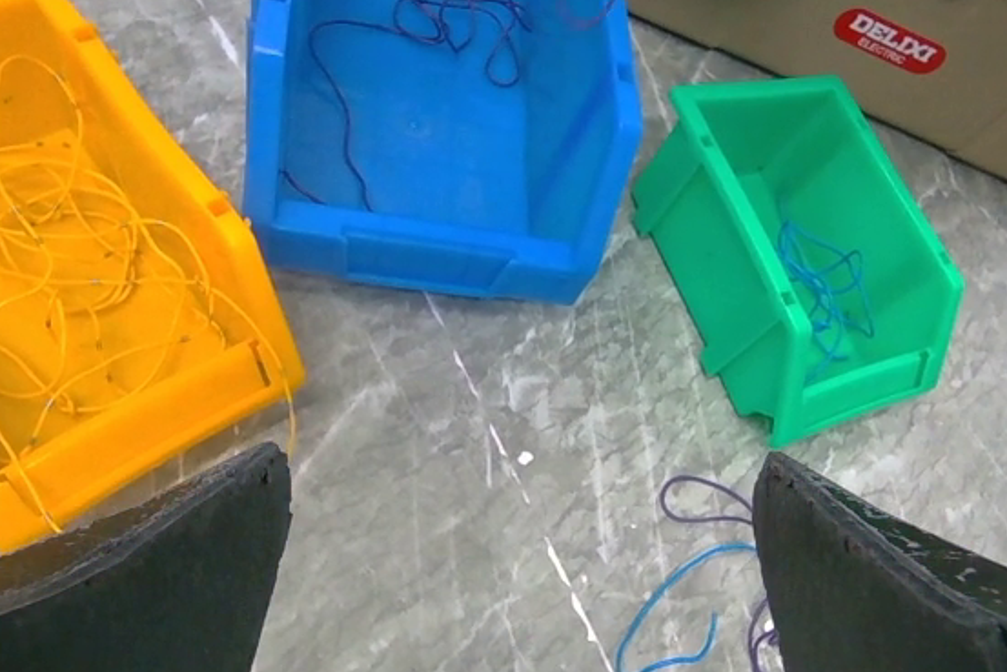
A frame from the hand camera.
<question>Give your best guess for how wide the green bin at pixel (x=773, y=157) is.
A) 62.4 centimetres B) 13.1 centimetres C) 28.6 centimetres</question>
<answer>B</answer>
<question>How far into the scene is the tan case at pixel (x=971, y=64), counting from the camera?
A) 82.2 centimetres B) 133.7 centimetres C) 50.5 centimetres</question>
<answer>C</answer>
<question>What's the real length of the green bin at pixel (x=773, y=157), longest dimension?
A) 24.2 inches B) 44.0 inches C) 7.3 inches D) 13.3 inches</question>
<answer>C</answer>
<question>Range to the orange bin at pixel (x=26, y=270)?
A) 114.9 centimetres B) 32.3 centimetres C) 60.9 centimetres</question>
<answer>B</answer>
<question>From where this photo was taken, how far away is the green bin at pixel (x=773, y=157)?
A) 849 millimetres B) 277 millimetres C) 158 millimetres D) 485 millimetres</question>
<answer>D</answer>
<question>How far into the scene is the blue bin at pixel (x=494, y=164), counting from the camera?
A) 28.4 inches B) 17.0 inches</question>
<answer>B</answer>
